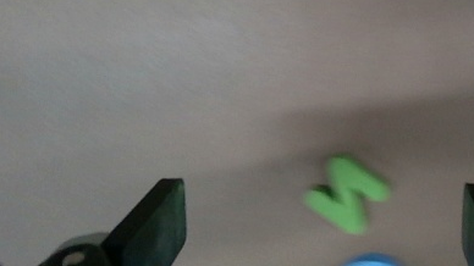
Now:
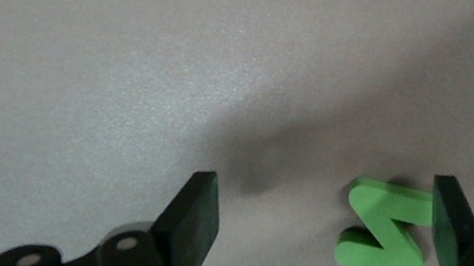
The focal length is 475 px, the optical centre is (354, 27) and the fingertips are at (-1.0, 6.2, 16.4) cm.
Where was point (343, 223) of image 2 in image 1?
[314, 178]
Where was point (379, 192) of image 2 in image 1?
[351, 167]
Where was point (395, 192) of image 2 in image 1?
[362, 171]
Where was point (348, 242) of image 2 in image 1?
[314, 191]
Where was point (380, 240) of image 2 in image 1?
[339, 199]
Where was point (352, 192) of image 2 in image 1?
[331, 160]
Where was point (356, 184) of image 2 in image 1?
[337, 156]
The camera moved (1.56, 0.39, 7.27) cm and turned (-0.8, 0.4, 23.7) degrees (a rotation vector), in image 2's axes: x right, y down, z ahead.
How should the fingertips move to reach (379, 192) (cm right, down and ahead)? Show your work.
Same point in image 1: (351, 167)
Lens distortion: small
Without the rotation = (351, 167) rotated by (0.8, -0.4, -23.7) degrees = (403, 150)
Disparity in y = 150 − 192 = -42 px
Pixels from centre = 150 − 27 = 123 px
Depth = (focal length × move down − pixels from centre × move ahead) / disparity = (475 × 0.39 − 123 × 7.27) / (-42) = (185.25 − 894.21) / (-42) = -708.96 / (-42) = 16.9 cm
Right of the camera = (x − centre x) × depth / focal length = (379 − 354) × 16.9 / 475 = 0.9 cm
Down from the camera = (y − centre y) × depth / focal length = (192 − 27) × 16.9 / 475 = 5.9 cm
Offset = (right, down, depth) − fingertips = (0.9, 5.9, 16.9) − (-1.0, 6.2, 16.4) = (1.9, -0.3, 0.5) cm
If I closed now, would that point be between the fingertips? maybe
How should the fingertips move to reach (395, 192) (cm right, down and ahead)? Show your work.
Same point in image 1: (362, 171)
Lens distortion: small
Without the rotation = (362, 171) rotated by (0.8, -0.4, -23.7) degrees = (414, 149)
Disparity in y = 149 − 192 = -43 px
Pixels from centre = 149 − 27 = 122 px
Depth = (focal length × move down − pixels from centre × move ahead) / disparity = (475 × 0.39 − 122 × 7.27) / (-43) = (185.25 − 886.94) / (-43) = -701.69 / (-43) = 16.3 cm
Right of the camera = (x − centre x) × depth / focal length = (395 − 354) × 16.3 / 475 = 1.4 cm
Down from the camera = (y − centre y) × depth / focal length = (192 − 27) × 16.3 / 475 = 5.7 cm
Offset = (right, down, depth) − fingertips = (1.4, 5.7, 16.3) − (-1.0, 6.2, 16.4) = (2.4, -0.5, -0.1) cm
If I closed now, would that point be between the fingertips? maybe
